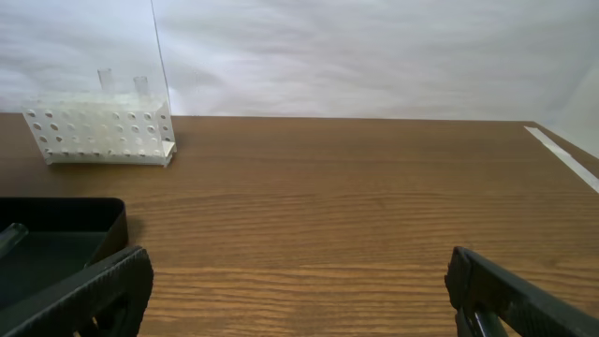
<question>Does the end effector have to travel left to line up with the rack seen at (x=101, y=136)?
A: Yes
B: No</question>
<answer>A: Yes</answer>
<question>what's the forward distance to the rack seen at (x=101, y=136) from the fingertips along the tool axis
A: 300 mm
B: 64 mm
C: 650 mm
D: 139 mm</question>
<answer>A: 300 mm</answer>
